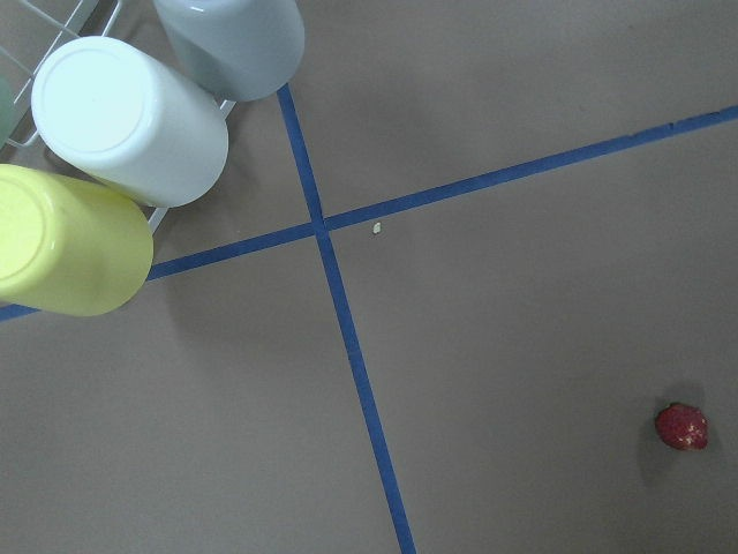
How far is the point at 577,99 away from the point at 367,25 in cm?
16.2

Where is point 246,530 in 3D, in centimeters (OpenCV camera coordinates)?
(-8.7, 17.6, 37.7)

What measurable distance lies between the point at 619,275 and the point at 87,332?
0.384 metres

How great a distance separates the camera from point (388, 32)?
0.393m

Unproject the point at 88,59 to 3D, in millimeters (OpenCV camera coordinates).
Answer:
(-122, -96, 232)

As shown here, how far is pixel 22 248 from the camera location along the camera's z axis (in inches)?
8.88

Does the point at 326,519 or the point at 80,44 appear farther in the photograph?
the point at 326,519

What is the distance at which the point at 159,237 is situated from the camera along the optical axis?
386mm

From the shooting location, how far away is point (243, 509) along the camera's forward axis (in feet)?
1.241

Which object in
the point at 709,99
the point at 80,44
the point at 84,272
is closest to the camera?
the point at 80,44

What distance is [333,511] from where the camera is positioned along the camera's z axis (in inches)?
14.89

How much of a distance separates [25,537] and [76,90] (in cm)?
32.3

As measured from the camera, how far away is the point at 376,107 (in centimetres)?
39.1

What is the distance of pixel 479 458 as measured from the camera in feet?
1.246

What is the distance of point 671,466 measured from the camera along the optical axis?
1.244 feet

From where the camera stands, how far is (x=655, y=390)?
15.01 inches

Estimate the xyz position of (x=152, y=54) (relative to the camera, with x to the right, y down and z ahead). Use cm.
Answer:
(-15.8, -16.4, 39.0)

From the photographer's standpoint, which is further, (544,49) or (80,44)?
(544,49)

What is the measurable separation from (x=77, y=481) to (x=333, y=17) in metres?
0.381

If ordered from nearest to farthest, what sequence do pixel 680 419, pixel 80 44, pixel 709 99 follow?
pixel 80 44 < pixel 680 419 < pixel 709 99

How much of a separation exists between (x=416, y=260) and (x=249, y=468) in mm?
189

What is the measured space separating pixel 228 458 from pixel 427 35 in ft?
1.106
